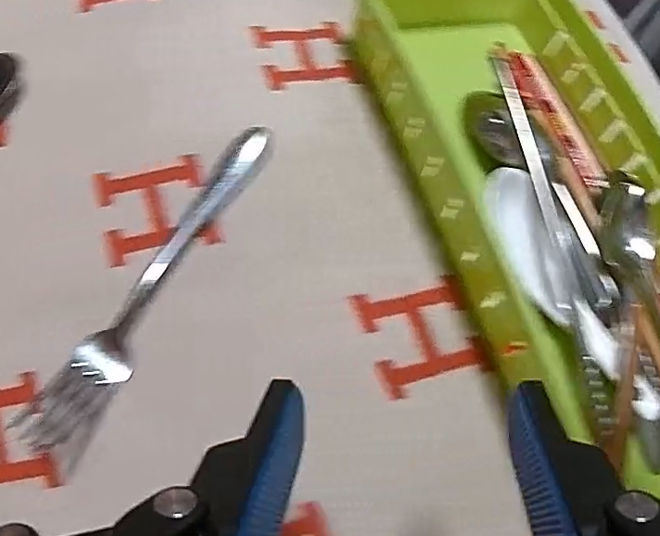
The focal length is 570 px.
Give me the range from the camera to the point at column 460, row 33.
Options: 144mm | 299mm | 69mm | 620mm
299mm
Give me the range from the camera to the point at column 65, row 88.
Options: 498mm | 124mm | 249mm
249mm
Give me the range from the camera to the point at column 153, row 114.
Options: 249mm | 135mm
249mm
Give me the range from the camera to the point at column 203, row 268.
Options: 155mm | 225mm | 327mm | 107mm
225mm
